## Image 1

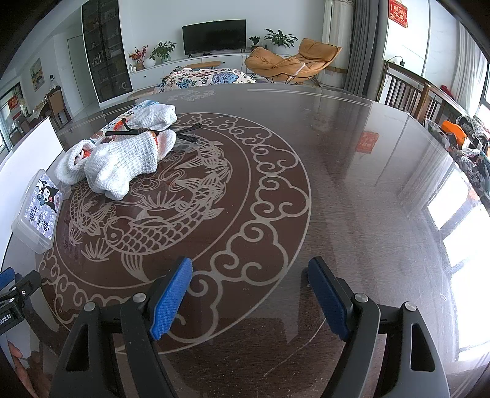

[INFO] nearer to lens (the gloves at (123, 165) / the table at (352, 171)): The gloves
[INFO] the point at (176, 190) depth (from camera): 6.5 inches
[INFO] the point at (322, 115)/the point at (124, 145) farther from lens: The point at (322, 115)
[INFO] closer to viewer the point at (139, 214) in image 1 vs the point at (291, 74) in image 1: The point at (139, 214) in image 1
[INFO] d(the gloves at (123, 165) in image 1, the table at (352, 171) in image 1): 9.3 inches
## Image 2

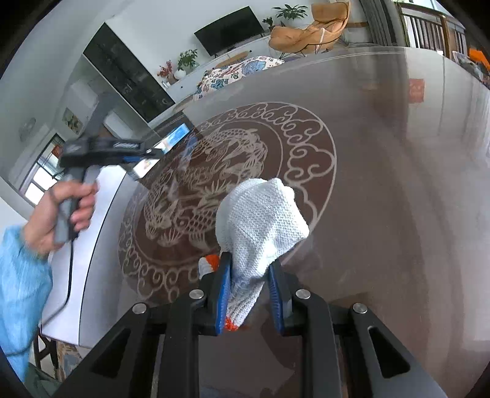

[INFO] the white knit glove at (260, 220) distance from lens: 4.7 inches
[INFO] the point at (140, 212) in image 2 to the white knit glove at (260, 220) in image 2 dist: 9.7 inches
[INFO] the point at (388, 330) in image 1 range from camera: 2.1 inches
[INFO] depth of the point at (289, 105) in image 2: 9.4 inches
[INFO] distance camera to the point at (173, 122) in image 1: 9.2 inches
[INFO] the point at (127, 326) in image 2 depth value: 2.0 inches
